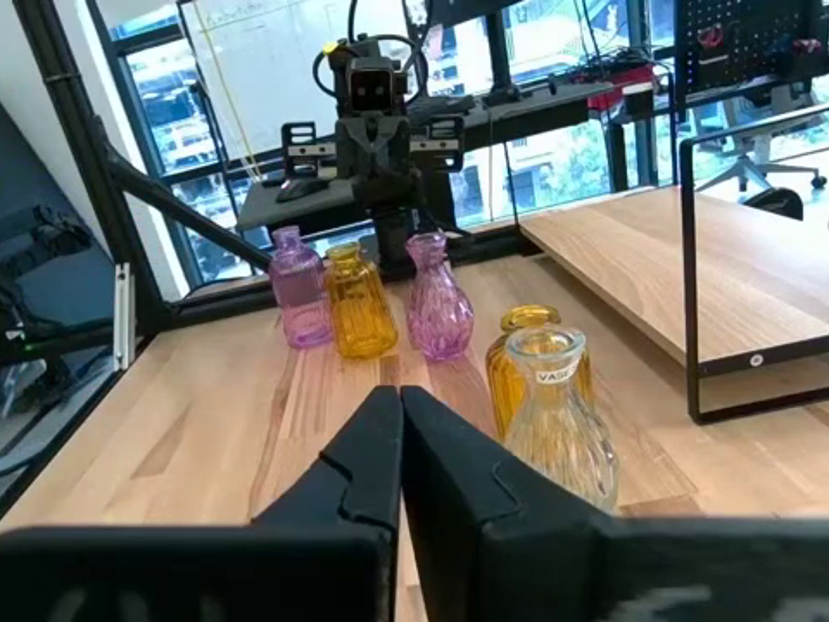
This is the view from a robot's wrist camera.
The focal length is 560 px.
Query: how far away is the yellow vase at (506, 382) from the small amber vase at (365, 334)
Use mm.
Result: 240
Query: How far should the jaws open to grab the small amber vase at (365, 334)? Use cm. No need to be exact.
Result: 5
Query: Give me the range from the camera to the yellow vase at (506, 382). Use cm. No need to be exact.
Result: 32
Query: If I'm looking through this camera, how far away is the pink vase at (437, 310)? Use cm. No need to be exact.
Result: 50
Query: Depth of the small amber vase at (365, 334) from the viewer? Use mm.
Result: 548
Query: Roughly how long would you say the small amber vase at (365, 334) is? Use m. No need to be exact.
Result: 0.11
